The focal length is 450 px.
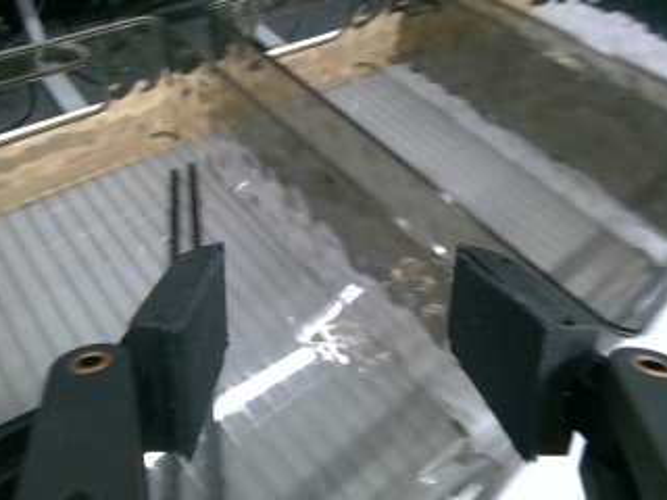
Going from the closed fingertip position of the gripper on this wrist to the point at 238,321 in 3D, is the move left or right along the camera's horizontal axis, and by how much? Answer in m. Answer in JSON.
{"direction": "left", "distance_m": 0.047}

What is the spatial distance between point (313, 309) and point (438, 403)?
7.1 centimetres

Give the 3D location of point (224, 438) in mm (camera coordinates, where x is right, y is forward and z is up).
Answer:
(-45, 180, -77)

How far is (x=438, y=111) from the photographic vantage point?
0.349 m

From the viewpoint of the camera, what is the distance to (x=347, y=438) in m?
0.189

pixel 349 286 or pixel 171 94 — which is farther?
pixel 171 94

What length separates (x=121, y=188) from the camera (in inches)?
9.96

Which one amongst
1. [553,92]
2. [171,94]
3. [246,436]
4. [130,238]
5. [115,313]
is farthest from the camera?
[553,92]

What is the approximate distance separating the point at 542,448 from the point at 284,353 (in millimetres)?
145

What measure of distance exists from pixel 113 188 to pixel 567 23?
41.1 centimetres

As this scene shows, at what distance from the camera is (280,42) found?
29.9 centimetres

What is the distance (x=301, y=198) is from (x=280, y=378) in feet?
0.272

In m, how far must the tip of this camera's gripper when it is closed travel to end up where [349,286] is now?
0.107

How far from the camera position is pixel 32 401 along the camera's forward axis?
0.578 feet

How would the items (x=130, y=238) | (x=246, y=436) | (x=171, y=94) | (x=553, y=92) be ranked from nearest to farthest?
(x=246, y=436)
(x=130, y=238)
(x=171, y=94)
(x=553, y=92)

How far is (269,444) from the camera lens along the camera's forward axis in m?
0.182

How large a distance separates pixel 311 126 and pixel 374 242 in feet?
0.241

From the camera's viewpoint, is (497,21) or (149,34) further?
(497,21)

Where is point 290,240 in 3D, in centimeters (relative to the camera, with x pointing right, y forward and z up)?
(-2.3, 24.0, 0.5)

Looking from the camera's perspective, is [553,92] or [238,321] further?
[553,92]

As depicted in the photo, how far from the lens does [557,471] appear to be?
0.649 feet

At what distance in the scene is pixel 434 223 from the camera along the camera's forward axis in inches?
7.47

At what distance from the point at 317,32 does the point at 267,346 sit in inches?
8.99

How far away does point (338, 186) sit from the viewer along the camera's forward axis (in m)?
0.186

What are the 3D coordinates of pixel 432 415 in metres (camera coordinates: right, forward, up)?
(0.043, 0.201, -0.073)

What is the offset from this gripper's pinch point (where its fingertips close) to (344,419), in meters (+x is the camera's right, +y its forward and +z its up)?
(0.003, 0.080, -0.066)

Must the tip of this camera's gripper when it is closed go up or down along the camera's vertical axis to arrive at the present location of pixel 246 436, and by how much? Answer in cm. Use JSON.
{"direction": "down", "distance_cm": 7.0}
